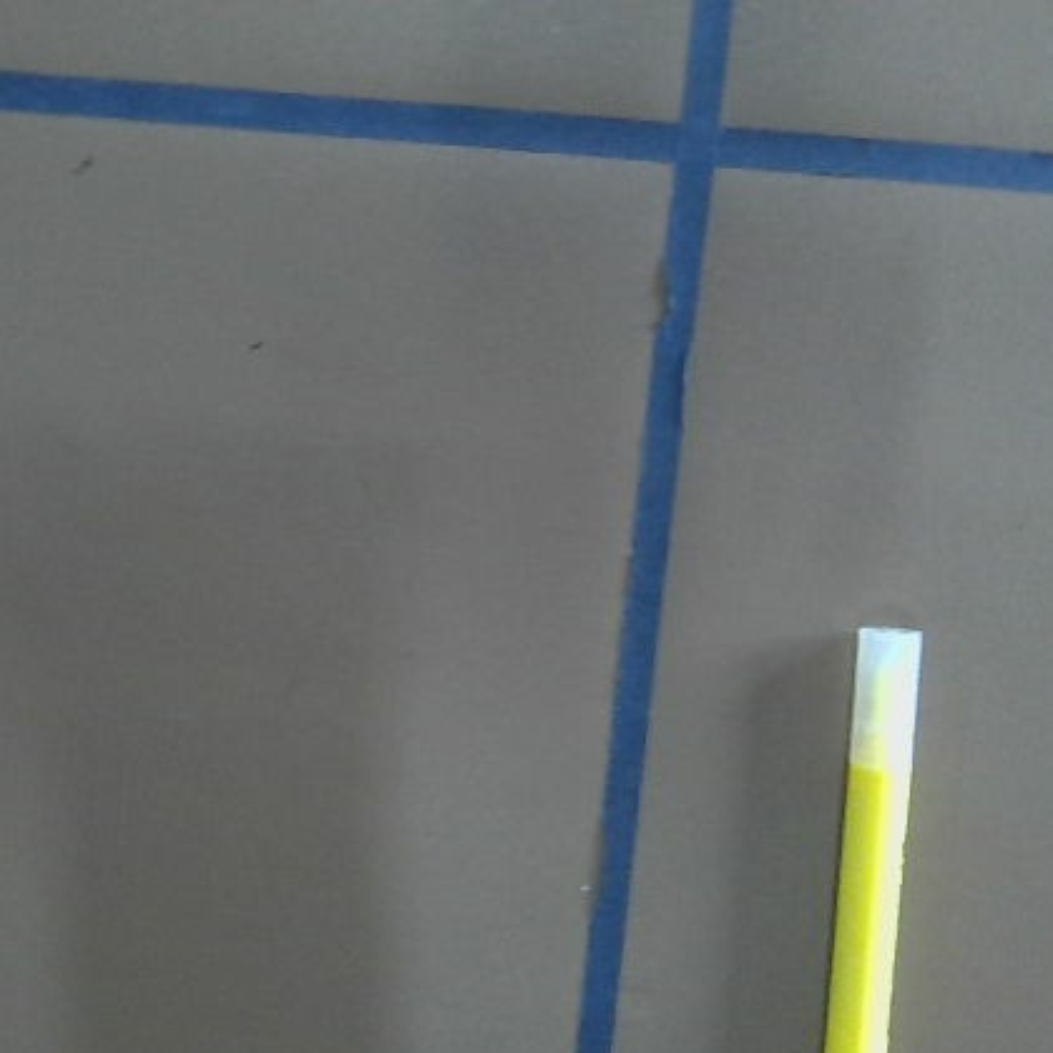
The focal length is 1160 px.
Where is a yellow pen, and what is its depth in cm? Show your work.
Pixel: (890, 652)
Edges: (840, 874), (901, 879)
Span in pixels = √((901 − 840)² + (879 − 874)²) = 61 px
Actual span ≈ 1.5 cm
Depth = focal length × actual span / span in pixels = 1160 × 1.5 / 61 = 28.5 cm
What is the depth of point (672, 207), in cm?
30.1
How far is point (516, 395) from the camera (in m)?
0.307
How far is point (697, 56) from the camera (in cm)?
29.7
